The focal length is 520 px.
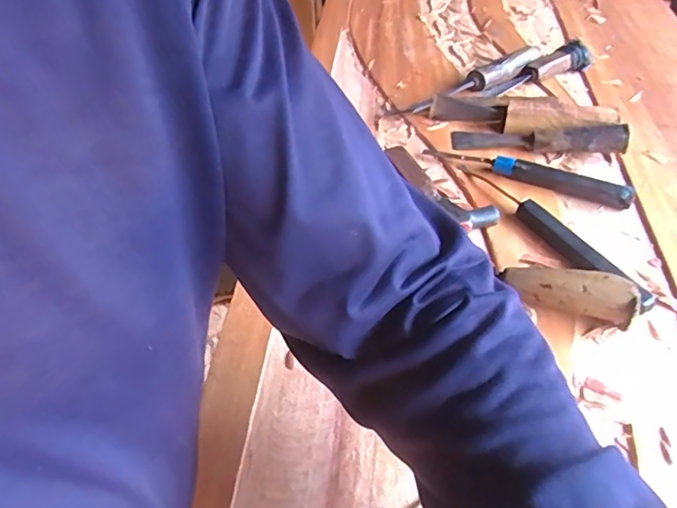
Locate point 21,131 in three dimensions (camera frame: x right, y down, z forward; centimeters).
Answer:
(-10.1, -3.9, 16.6)

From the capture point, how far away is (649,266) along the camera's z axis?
49.9 centimetres

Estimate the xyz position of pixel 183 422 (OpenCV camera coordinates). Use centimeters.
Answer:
(-9.2, 10.0, 30.7)

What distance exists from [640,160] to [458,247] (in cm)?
44.8

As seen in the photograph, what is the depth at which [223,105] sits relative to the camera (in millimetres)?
205

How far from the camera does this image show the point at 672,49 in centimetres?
76.7

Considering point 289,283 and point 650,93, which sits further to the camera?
point 650,93

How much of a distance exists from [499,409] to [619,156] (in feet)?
1.539

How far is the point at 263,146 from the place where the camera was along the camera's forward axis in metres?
0.219

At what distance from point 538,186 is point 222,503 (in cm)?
44.2

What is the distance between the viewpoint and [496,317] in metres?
0.257

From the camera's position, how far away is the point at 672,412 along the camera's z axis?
395 mm

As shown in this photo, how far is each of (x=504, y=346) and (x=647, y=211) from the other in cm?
38.8

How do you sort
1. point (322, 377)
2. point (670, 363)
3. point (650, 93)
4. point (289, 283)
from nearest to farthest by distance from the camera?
point (289, 283) → point (322, 377) → point (670, 363) → point (650, 93)

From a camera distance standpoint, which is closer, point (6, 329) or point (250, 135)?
point (6, 329)

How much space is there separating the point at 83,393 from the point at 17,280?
6.2 cm

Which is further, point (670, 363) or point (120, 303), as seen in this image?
point (670, 363)

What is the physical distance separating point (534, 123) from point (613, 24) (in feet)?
1.234

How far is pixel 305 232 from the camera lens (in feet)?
0.764

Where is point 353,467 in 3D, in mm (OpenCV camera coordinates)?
(11, 155, 377)

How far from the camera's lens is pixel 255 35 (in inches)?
8.28

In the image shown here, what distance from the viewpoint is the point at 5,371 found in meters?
0.184

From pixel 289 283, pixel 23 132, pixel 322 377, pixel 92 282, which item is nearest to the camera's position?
pixel 23 132
